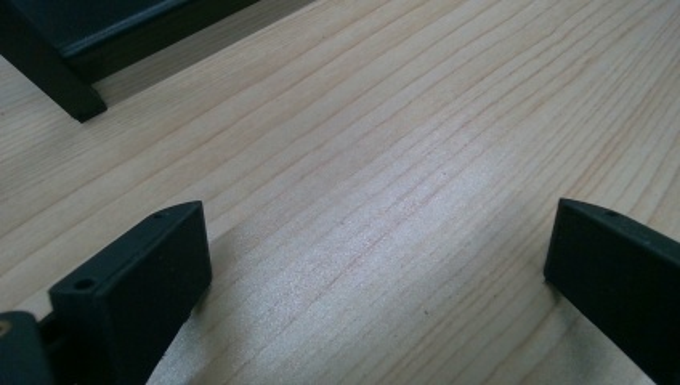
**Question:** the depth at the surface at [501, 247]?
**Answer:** Roughly 12.4cm from the viewpoint.

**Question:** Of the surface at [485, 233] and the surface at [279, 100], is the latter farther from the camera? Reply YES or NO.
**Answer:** YES.

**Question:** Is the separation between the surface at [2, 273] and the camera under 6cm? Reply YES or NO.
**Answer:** NO.

